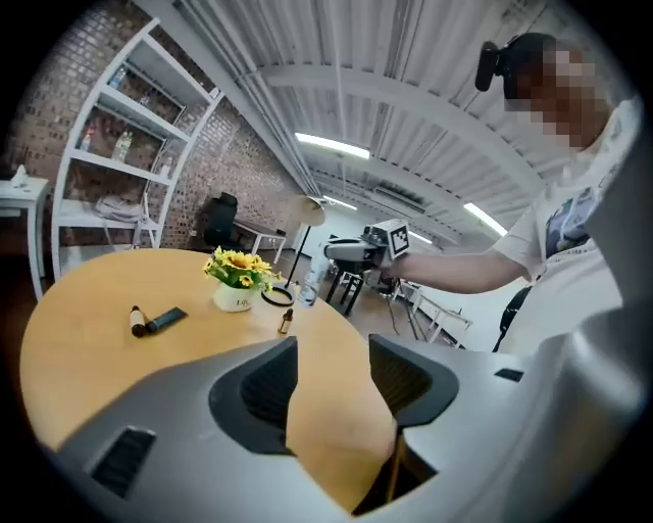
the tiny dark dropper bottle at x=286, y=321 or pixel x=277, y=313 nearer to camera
tiny dark dropper bottle at x=286, y=321

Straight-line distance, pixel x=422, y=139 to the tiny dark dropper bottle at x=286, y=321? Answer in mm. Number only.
2796

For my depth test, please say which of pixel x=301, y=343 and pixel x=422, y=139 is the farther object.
pixel x=422, y=139

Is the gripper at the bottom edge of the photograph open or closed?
It is open.

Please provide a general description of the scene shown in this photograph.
The photograph shows an indoor space with a patterned brick wall, a white ceiling with long lights, and a round wooden table bearing several small items. A person in a white shirt stands on the right with an arm extended, holding a device above the table. White shelves stand against the wall on the left.

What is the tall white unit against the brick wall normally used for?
Storing or displaying items.

